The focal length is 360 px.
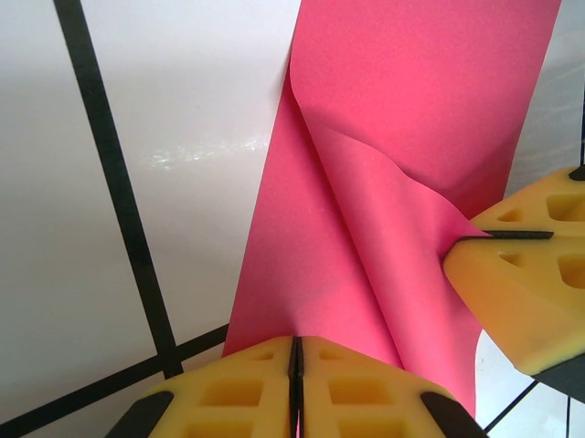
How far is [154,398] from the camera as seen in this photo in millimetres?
62

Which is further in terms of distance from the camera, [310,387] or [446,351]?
[446,351]

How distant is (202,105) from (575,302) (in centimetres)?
9.3

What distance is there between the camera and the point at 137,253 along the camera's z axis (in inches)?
2.76

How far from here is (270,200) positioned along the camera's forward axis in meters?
0.084

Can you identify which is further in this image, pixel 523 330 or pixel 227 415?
pixel 523 330

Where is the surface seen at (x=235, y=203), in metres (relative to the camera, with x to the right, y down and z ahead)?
(-0.012, -0.004, 0.079)

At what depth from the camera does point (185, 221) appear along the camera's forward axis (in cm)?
7.4

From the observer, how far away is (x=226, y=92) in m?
0.075

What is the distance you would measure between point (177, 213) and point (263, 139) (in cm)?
2.5

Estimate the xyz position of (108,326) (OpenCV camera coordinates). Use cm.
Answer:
(-3.5, 2.0, 6.9)

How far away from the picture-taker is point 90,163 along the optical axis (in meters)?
0.064

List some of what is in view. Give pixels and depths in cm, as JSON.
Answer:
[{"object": "paper", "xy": [401, 109], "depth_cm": 10.1}]

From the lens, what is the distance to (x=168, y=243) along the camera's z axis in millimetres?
73

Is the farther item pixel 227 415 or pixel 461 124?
pixel 461 124

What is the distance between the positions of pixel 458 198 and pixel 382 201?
4.9 cm

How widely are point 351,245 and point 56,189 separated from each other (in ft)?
0.224

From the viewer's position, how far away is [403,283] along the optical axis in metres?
0.096
